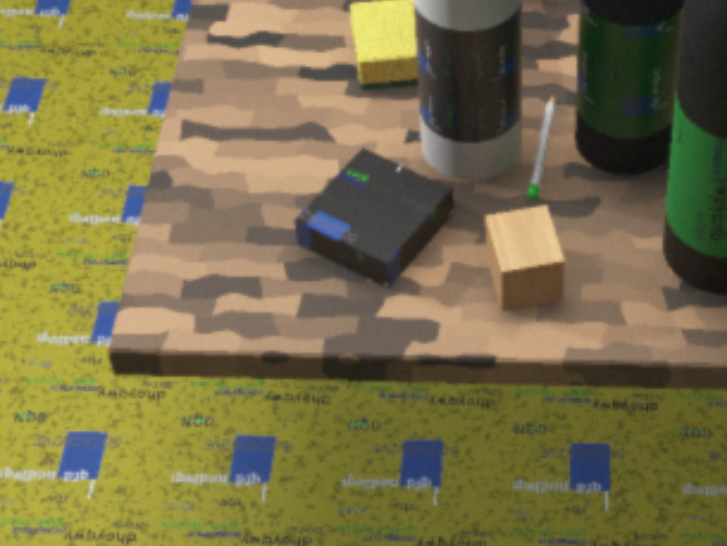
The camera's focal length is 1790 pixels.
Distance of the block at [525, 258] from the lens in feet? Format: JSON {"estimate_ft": 4.0}
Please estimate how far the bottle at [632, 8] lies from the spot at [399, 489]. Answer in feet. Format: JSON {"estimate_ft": 2.8}
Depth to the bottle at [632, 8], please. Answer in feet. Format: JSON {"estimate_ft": 3.9}
